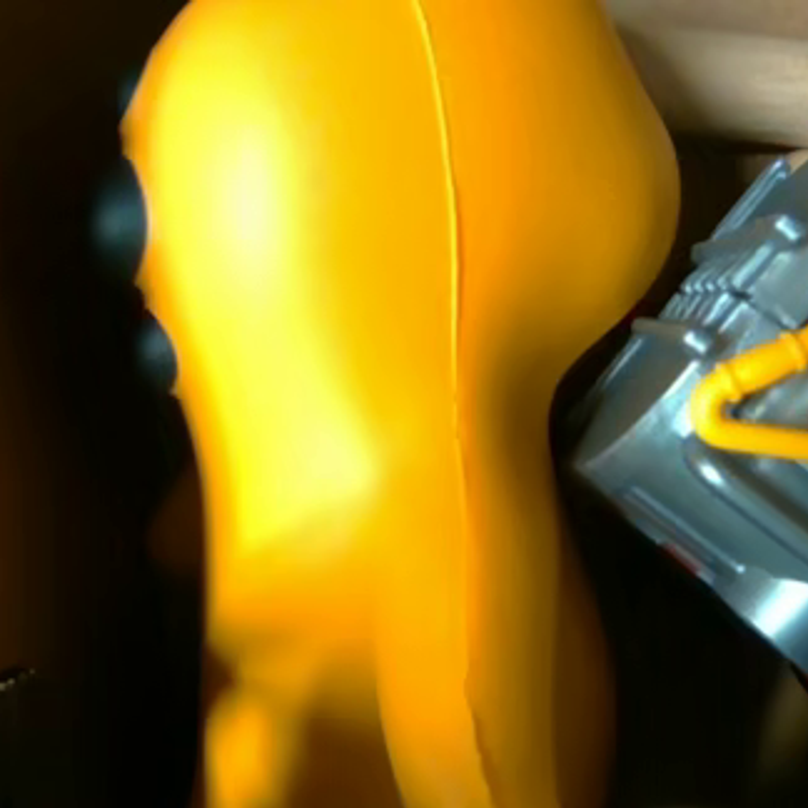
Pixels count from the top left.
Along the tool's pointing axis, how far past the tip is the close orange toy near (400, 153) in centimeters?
approx. 1.5 centimeters
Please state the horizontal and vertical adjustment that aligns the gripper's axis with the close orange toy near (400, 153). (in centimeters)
0.3 centimeters left and 6.4 centimeters up
